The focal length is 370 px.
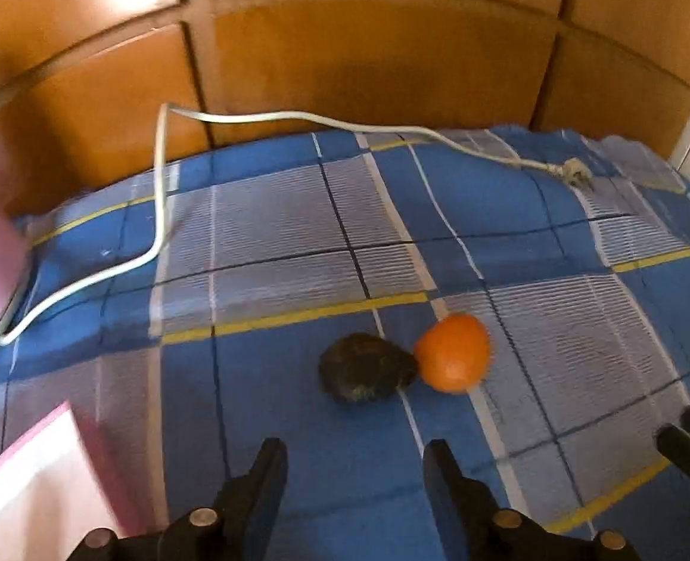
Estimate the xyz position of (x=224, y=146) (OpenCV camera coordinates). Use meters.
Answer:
(-0.123, -0.143, 0.350)

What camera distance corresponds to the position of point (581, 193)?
273 mm

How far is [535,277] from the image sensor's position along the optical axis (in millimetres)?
239

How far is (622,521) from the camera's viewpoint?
0.126 m

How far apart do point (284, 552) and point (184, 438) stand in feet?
0.249

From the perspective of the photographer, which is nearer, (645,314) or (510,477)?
(510,477)

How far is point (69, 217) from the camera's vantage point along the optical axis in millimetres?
280

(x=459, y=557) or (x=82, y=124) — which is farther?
(x=82, y=124)

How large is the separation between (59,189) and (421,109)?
1.335ft

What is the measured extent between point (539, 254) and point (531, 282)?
0.111ft

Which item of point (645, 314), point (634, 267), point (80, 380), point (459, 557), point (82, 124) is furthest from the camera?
point (82, 124)

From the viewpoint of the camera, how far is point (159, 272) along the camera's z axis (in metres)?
0.232

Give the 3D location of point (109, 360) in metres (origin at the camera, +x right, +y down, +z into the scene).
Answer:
(-0.143, 0.042, 0.185)

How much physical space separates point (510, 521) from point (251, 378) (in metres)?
0.151

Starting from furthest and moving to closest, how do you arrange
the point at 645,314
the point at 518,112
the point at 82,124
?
1. the point at 518,112
2. the point at 82,124
3. the point at 645,314

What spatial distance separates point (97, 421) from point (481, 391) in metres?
0.217

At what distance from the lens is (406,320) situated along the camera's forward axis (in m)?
0.212

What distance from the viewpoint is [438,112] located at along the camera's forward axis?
0.378 meters

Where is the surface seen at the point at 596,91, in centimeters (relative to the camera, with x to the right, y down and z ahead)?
(33.4, -28.2, 36.8)

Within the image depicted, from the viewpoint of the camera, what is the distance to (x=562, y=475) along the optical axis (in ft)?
0.490

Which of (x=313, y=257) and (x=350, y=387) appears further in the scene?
(x=313, y=257)

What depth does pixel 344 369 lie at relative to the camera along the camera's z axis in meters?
0.159

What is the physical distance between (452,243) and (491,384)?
0.109 meters
